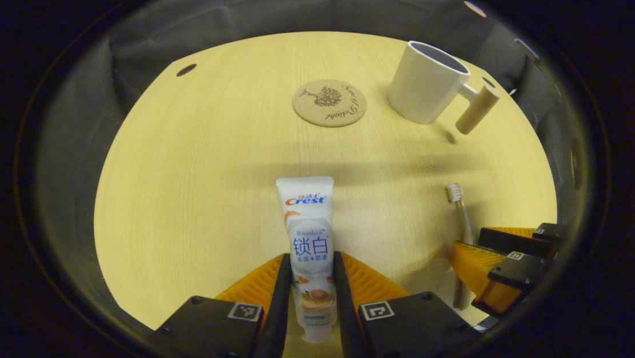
Comparing the cup near column 426, row 83 and the spot at pixel column 192, row 113, the more distant object is the spot at pixel column 192, row 113.
Measured from the camera, the toothbrush near column 460, row 210 is 15 cm away.
The distance between the lens and the light wooden desktop near column 198, row 168 is 16 cm.
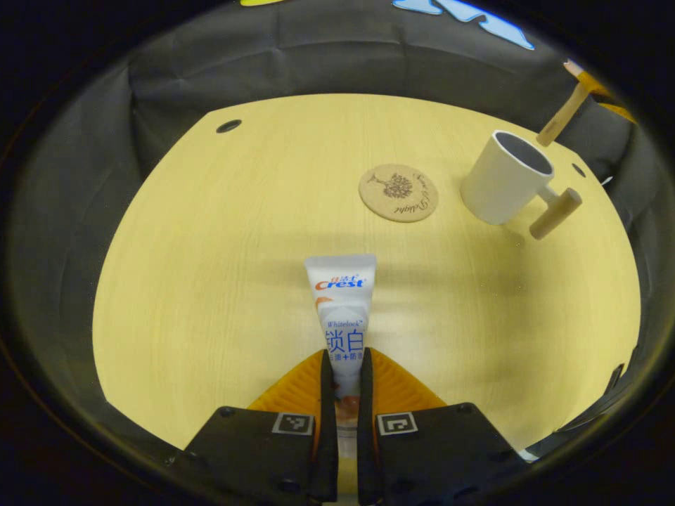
Comparing the toothpaste tube near column 342, row 309 and the spot at pixel column 156, row 283, the more distant object is the spot at pixel column 156, row 283.
Measured from the camera, the spot at pixel column 386, row 166 is 25 cm away.
The distance between the lens and the spot at pixel column 465, row 351 is 15 cm.
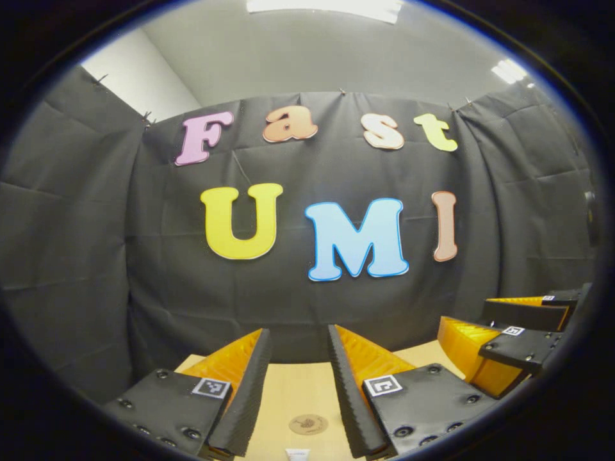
Measured from the camera, the spot at pixel column 461, row 261 is 79 cm away.
The distance between the lens and the spot at pixel column 401, row 274 is 78 cm.
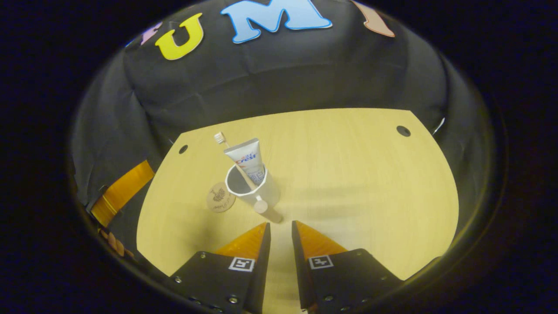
Measured from the camera, the spot at pixel column 164, row 192 is 39 cm away.
The distance between the lens and the wooden desktop near column 357, row 174 is 27 cm.
